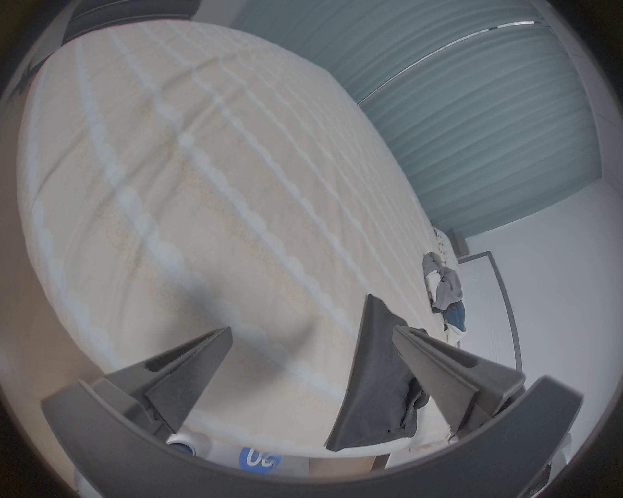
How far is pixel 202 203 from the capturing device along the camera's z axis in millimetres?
123

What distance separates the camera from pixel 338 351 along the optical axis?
170mm

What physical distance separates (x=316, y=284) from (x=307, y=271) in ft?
0.058

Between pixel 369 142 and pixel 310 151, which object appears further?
pixel 369 142

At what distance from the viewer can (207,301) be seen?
0.106 meters

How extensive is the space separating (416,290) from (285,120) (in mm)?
516

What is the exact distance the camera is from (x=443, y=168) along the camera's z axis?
112.7 centimetres

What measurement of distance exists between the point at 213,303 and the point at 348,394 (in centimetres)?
17.5

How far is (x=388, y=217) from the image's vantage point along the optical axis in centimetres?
42.3

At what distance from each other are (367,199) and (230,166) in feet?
0.966

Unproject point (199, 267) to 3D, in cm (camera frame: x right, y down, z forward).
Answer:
(-8.1, 1.3, 10.9)

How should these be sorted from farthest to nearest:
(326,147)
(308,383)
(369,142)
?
(369,142) > (326,147) > (308,383)

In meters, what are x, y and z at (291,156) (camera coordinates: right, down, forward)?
(-0.027, -0.132, 0.221)

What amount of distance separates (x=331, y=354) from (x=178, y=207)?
19.9cm

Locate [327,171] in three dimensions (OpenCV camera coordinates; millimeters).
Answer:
(29, -135, 273)

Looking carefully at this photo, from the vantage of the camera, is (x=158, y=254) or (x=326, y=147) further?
(x=326, y=147)

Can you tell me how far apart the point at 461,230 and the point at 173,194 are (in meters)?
2.152

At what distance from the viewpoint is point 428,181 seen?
1259mm

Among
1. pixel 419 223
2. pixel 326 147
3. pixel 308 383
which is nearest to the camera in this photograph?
pixel 308 383

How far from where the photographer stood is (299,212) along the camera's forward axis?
196 mm

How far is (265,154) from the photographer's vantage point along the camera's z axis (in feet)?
0.615

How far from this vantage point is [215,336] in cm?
7.3

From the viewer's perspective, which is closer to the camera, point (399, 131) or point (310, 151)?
point (310, 151)
